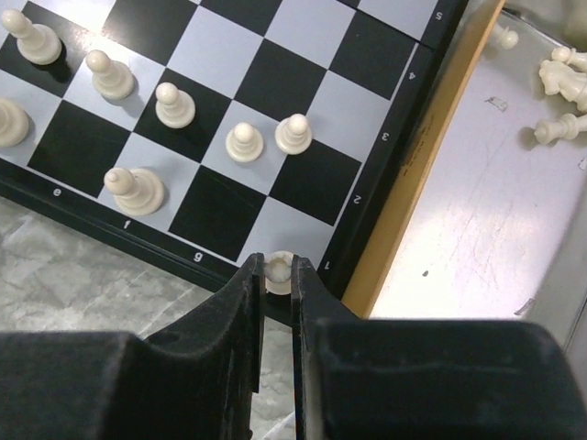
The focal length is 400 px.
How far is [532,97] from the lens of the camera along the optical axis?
7.99 inches

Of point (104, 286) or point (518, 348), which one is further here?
point (104, 286)

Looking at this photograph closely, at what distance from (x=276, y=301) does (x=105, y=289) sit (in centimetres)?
7.8

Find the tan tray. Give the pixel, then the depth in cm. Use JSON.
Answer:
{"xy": [414, 183], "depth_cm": 15.1}

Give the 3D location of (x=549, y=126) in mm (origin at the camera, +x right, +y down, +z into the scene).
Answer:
(126, -46, 193)

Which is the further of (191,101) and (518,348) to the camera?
(191,101)

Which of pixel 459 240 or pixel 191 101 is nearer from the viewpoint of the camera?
pixel 191 101

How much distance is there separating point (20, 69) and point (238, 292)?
0.14 metres

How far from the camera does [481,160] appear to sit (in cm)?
19.8

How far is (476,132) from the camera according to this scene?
199mm

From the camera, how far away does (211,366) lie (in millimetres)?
61

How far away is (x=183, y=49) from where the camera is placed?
0.17 meters

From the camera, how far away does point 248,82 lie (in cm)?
17.4

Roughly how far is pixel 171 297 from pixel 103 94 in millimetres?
92

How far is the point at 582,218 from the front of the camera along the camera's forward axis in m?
0.20

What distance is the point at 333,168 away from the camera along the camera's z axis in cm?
17.6

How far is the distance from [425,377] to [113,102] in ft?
0.57

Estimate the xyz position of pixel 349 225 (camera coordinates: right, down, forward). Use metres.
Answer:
(0.025, 0.002, 0.175)
